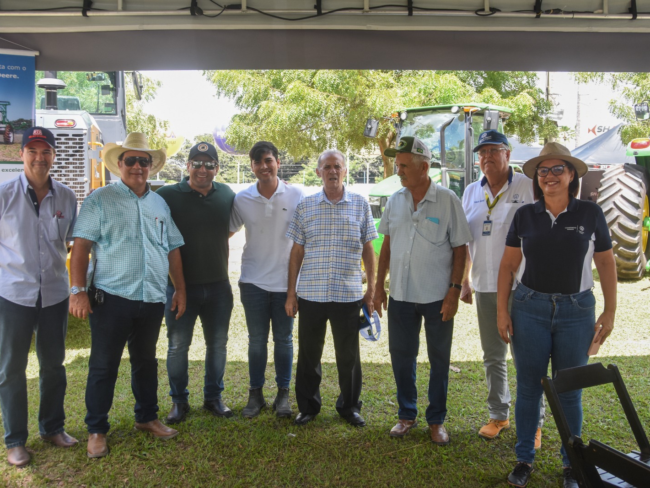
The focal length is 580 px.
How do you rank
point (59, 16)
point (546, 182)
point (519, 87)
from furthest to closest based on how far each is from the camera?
point (519, 87) > point (59, 16) > point (546, 182)

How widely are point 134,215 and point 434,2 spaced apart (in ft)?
7.53

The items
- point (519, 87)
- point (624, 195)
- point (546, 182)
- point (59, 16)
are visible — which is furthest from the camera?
point (519, 87)

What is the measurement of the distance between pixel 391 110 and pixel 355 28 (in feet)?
26.7

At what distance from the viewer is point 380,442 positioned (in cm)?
379

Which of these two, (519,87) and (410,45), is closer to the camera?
(410,45)

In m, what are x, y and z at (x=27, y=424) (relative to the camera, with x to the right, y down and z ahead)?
(-1.93, 1.17, 3.75)

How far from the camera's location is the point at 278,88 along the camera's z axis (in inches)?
514

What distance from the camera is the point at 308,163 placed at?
145 ft

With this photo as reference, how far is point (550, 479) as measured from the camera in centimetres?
331

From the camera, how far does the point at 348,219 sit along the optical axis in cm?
385

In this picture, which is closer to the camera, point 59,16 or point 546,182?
point 546,182

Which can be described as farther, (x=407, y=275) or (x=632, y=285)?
(x=632, y=285)

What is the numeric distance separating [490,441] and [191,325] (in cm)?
218

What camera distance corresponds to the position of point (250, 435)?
12.8 feet

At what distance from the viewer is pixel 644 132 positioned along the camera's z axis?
15.2 m

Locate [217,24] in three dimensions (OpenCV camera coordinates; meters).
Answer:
(-0.69, -1.40, 3.67)

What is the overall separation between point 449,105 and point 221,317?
19.0ft

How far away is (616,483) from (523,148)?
16497mm

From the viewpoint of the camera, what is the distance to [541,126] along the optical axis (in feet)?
50.8

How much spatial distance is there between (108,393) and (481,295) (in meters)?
2.46

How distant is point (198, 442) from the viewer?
3.78 metres

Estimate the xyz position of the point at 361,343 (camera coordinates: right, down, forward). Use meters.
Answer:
(0.40, 1.10, 6.34)
